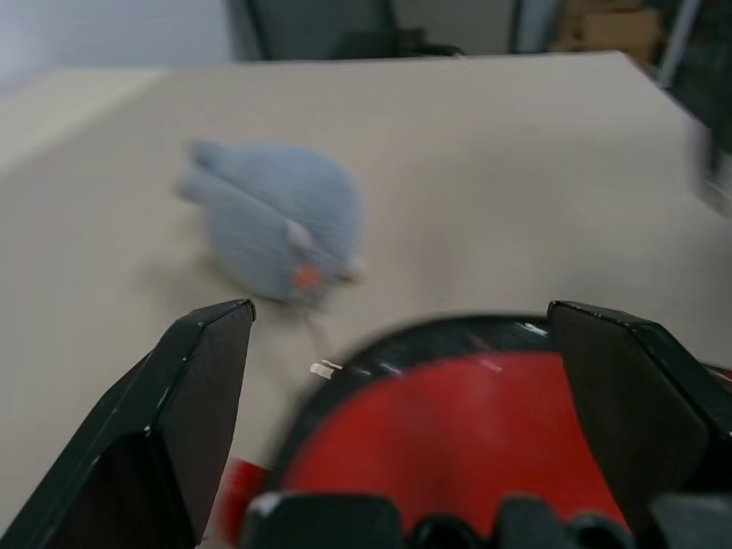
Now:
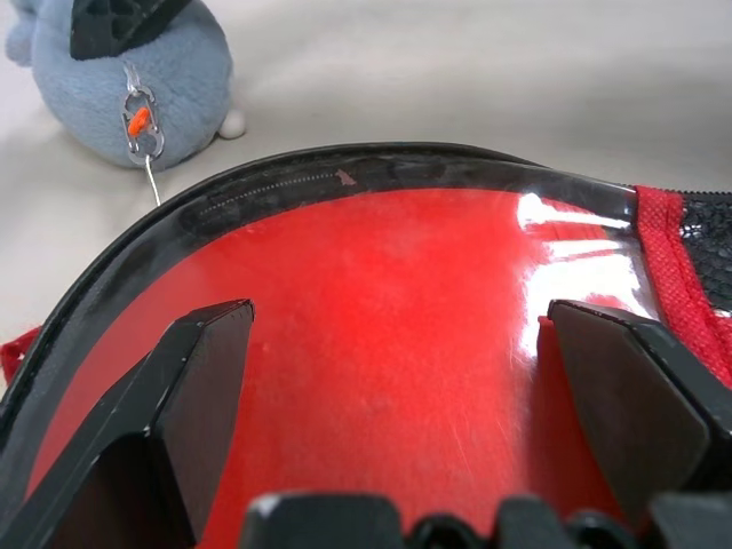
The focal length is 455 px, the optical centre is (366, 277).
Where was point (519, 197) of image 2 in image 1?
hidden
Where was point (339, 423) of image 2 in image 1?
out of view
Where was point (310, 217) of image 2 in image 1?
[464, 377]
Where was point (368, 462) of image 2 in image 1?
out of view
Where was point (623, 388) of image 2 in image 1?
on the gripper
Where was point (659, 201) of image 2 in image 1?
out of view
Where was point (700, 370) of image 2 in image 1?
on the gripper
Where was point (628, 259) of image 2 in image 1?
out of view
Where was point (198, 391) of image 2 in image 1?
on the gripper
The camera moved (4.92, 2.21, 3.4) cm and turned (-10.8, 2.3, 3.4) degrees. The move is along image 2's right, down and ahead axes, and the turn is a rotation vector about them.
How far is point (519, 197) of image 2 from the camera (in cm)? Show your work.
In image 1: hidden, so can't triangulate
Depth ~ 13.9 cm
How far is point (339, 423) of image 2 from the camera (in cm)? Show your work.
In image 1: out of view, so can't triangulate
Depth ~ 10.2 cm
